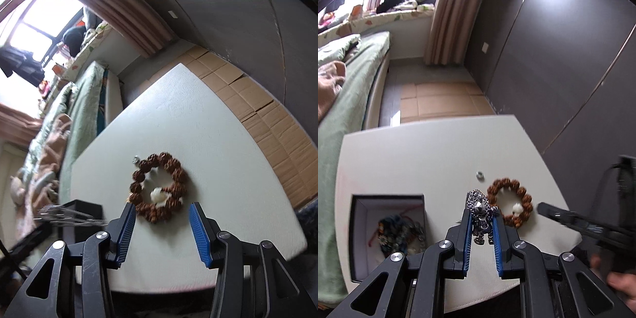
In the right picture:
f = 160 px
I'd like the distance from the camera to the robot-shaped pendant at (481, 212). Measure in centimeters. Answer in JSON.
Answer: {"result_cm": 11}
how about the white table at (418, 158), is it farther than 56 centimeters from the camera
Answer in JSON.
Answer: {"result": false}
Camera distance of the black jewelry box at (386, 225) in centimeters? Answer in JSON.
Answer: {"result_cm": 18}
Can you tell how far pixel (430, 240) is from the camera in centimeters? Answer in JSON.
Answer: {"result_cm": 21}
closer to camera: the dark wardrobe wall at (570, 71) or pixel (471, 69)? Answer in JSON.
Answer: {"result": "dark wardrobe wall at (570, 71)"}
